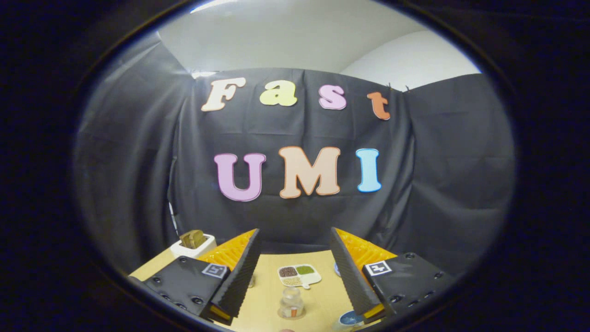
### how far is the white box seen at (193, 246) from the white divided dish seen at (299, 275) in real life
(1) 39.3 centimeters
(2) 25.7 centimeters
(1)

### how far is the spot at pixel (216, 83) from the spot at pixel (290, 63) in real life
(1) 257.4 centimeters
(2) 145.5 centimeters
(2)

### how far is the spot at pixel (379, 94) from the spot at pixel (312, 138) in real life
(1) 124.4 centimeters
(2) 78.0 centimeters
(2)

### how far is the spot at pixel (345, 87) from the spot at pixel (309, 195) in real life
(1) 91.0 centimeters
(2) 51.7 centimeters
(1)

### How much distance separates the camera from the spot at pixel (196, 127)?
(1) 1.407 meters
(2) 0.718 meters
(2)

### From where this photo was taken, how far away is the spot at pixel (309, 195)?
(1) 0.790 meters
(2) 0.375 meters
(1)

